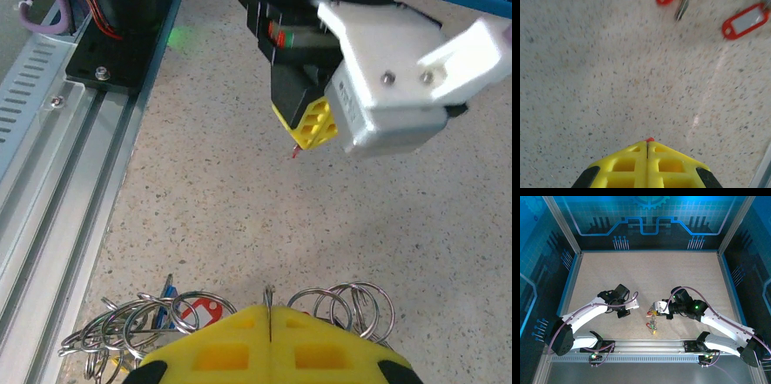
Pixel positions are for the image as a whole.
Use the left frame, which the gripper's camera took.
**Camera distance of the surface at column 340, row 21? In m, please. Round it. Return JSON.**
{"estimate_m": 0.15}

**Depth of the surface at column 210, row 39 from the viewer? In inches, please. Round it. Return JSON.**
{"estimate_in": 16}

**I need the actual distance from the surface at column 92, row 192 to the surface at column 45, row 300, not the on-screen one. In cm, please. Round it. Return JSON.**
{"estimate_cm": 9}

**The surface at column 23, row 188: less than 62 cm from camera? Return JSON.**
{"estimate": true}

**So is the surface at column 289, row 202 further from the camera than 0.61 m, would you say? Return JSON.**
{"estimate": false}

